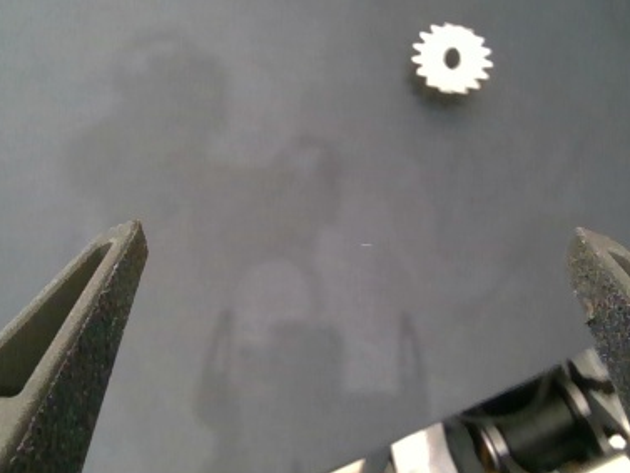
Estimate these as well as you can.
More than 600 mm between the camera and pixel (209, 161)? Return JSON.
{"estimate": false}
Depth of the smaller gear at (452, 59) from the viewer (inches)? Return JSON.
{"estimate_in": 13.1}
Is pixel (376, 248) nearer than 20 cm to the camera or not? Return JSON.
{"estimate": false}
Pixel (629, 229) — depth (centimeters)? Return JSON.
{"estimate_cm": 34.6}
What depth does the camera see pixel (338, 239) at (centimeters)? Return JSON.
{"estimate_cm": 33.3}
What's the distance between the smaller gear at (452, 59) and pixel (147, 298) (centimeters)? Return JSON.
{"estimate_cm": 23.3}
